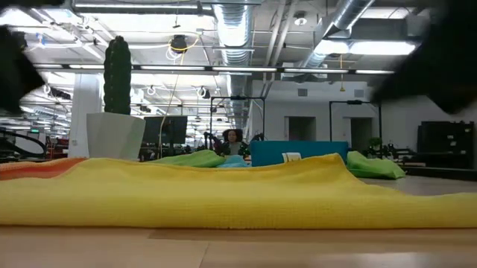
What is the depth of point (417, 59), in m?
0.15
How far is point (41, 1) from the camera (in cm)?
19.9
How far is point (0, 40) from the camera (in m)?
0.16
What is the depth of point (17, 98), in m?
0.14
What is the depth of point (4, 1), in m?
0.19
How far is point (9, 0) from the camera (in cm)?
18.7
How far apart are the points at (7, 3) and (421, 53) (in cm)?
29.8
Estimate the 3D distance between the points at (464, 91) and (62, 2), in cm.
31.8
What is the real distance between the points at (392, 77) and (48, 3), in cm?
26.8
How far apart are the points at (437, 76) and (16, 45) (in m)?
0.28
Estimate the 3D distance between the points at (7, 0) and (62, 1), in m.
0.04
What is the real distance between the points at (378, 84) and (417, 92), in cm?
2.9
